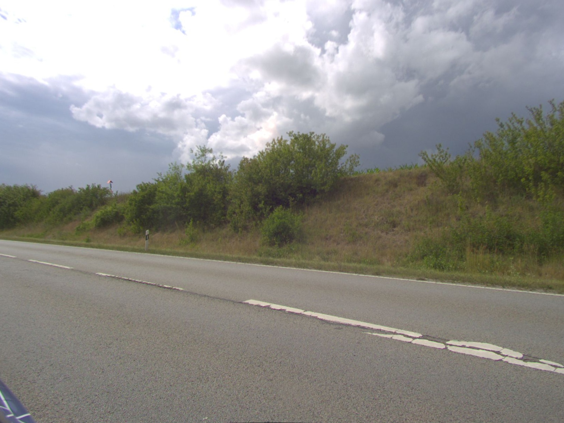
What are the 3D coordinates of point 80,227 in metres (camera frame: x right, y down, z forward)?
(-17.60, 1.39, 30.32)

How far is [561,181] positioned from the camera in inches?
478

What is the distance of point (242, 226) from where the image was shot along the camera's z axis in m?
18.8

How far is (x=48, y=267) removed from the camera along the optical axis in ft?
37.5

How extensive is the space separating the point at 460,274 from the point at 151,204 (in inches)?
852

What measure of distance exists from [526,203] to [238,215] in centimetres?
1345

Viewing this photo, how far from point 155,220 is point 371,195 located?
1498cm

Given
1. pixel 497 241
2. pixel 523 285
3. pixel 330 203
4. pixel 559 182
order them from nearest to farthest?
pixel 523 285 → pixel 497 241 → pixel 559 182 → pixel 330 203

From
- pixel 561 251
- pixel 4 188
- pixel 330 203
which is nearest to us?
pixel 561 251

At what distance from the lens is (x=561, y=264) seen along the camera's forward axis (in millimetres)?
9294

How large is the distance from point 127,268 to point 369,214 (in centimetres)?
980

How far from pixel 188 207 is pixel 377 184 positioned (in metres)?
11.4

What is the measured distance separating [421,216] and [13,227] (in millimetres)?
49479

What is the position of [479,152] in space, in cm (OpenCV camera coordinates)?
(805, -235, 1449)

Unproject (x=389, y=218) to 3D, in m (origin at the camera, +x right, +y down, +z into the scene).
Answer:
(4.38, 0.26, 14.48)

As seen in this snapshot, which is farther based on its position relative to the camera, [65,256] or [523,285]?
[65,256]

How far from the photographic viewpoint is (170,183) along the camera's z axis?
97.1 ft

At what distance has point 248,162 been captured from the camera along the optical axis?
21714 millimetres

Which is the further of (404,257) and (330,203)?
(330,203)

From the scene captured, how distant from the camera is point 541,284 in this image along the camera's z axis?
7.17m

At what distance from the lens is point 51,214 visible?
3802 cm

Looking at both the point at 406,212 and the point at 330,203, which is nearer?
the point at 406,212

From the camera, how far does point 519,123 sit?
1451cm
